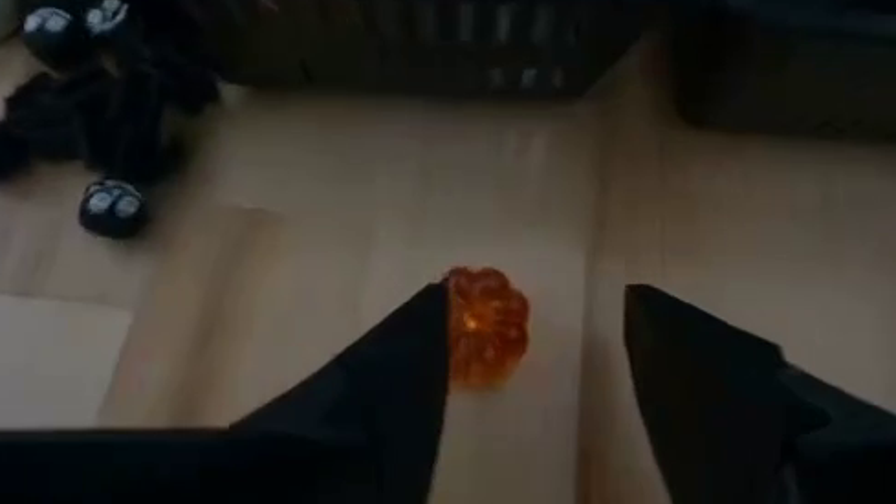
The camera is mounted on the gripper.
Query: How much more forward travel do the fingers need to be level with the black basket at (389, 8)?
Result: 1.7 cm
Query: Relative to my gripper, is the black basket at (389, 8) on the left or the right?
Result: Left
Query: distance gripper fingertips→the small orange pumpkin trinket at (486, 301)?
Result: 1.4 cm
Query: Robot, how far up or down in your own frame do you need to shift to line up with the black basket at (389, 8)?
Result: 5.3 cm up
